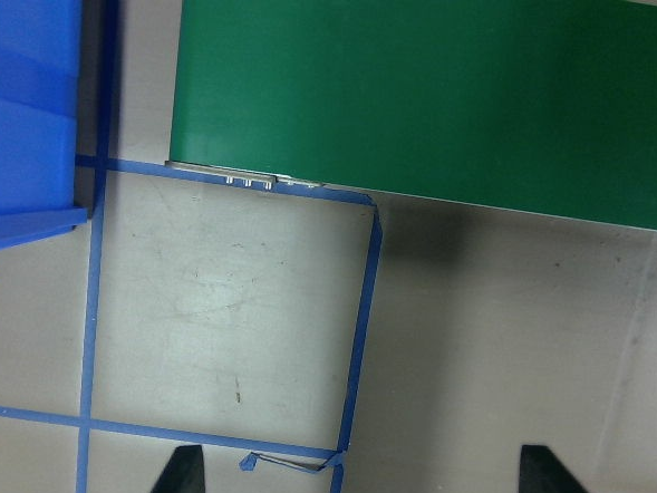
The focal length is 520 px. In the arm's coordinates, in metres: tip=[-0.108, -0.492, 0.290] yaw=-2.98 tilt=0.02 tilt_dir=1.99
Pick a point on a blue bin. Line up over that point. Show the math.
Blue bin: pixel (22, 41)
Where the gripper would land: (341, 291)
Gap right in the image ≈ -0.208 m
Gap up in the image ≈ 0.188 m
Image right, in the arm's axes = (cos(yaw), sin(yaw)) = (cos(-2.98), sin(-2.98)) = (-0.987, -0.161)
Image up, in the arm's axes = (-sin(yaw), cos(yaw)) = (0.161, -0.987)
Move = gap right · image right + gap up · image up = -0.208 · (-0.987, -0.161) + 0.188 · (0.161, -0.987) = (0.236, -0.152) m
Target = tip + move = (-0.108, -0.492) + (0.236, -0.152) = (0.128, -0.644) m
Length of the move = √(0.236² + (-0.152)²) = 0.281 m
Lined up already (within 0.02 m)? 0.281 ≥ 0.02, so no
